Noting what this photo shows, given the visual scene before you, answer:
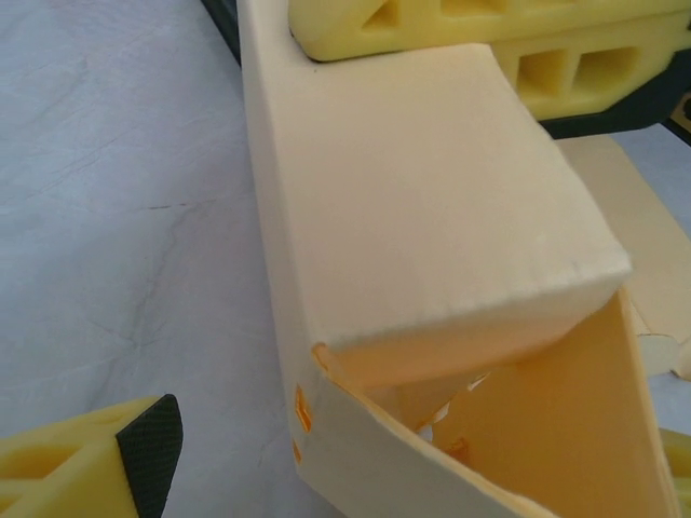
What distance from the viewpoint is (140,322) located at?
17.1 cm

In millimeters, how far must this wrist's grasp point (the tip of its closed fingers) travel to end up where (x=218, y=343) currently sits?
87

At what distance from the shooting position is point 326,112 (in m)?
0.07

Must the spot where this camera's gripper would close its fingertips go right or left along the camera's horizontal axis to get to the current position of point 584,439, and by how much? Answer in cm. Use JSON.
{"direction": "right", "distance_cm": 3.7}

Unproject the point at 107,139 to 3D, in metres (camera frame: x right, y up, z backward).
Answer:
(-0.125, 0.065, -0.226)

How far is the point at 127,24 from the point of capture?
0.28 metres

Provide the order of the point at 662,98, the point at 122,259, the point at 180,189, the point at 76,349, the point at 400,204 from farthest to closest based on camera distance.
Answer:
the point at 180,189 > the point at 122,259 > the point at 76,349 > the point at 662,98 > the point at 400,204

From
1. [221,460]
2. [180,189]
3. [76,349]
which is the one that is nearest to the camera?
[221,460]

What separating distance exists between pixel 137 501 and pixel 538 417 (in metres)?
0.07

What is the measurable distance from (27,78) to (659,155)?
35.9 cm

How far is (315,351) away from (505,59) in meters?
0.06

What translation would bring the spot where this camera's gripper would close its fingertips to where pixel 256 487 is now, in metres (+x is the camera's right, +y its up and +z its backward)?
(-0.028, -0.040, -0.046)

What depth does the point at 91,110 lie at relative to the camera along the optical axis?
0.24 metres

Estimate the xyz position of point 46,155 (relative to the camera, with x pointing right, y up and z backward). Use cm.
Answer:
(-15.4, 5.5, -22.1)

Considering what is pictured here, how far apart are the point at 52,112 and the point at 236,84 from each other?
10.5 centimetres

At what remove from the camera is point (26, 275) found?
7.21 inches

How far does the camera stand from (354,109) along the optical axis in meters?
0.07

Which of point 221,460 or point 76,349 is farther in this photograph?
point 76,349

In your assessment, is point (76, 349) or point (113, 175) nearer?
point (76, 349)

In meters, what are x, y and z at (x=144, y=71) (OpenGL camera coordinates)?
(-0.119, 0.115, -0.256)

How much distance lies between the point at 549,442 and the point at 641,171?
0.628 ft

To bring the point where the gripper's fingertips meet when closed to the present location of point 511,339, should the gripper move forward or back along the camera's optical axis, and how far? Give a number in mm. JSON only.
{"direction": "back", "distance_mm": 37}

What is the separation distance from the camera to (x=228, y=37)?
26.4cm

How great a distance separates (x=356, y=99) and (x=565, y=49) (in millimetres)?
38

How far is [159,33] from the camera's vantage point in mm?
277

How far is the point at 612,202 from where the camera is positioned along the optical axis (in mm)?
194
